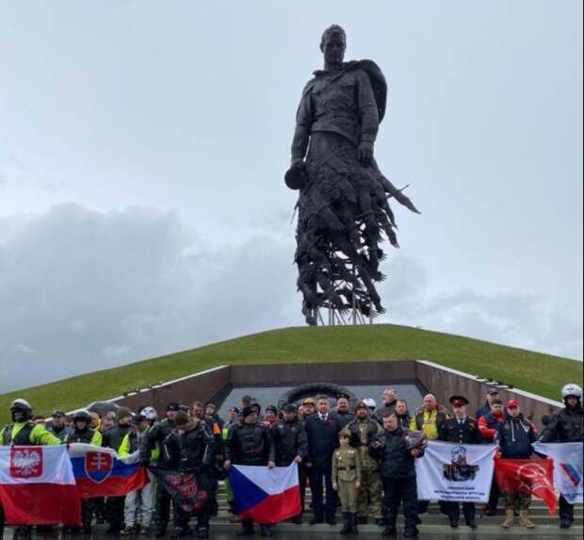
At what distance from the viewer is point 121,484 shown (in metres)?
8.88

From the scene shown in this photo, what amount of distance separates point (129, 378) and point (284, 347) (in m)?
5.58

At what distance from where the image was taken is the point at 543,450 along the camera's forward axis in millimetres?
8656

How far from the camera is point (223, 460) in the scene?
28.8 ft

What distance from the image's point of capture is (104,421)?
31.2ft

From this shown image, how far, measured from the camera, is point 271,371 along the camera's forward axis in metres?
20.5

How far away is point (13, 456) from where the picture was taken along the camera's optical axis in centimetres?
868

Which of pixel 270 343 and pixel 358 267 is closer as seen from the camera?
pixel 270 343

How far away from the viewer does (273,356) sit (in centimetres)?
2231

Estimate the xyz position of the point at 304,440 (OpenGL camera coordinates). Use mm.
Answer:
(160, -2148, -8836)

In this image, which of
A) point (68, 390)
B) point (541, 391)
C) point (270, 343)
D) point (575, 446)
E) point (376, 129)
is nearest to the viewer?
point (575, 446)

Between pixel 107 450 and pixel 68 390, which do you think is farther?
pixel 68 390

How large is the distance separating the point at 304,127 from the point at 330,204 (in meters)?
3.85

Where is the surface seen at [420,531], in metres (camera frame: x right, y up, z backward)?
(1.57, -3.18, -8.55)

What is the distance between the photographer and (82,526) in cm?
909

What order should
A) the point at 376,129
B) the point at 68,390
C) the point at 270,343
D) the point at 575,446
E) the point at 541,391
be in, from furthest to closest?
the point at 376,129
the point at 270,343
the point at 68,390
the point at 541,391
the point at 575,446

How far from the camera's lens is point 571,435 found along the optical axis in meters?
8.59

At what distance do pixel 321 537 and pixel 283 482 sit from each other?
854 mm

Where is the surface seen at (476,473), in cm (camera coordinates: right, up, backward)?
(230, -255, -877)

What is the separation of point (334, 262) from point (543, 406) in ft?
66.1

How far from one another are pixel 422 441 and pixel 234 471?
2.36 m

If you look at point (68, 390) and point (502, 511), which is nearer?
point (502, 511)

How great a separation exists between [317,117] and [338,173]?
2.90m
